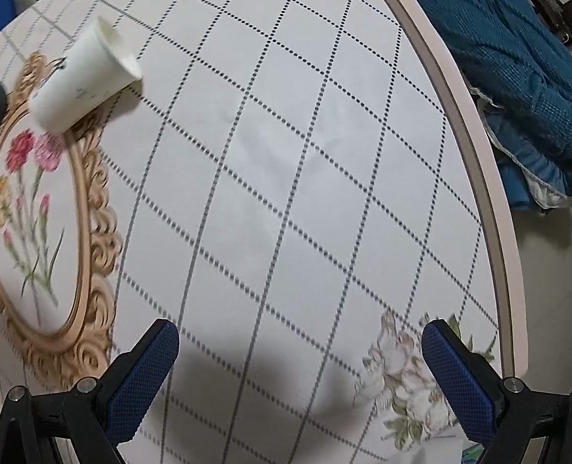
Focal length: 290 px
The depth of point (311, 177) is 7.7 inches.
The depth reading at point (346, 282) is 7.7 inches.
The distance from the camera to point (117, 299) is 7.2 inches.
